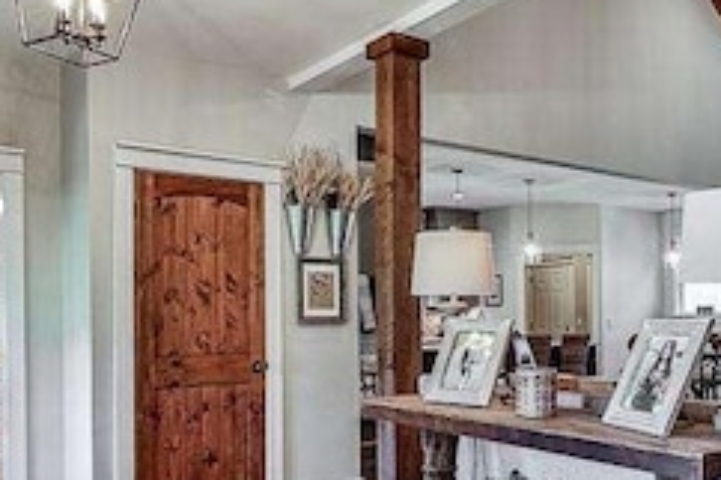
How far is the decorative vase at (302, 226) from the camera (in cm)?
541.8
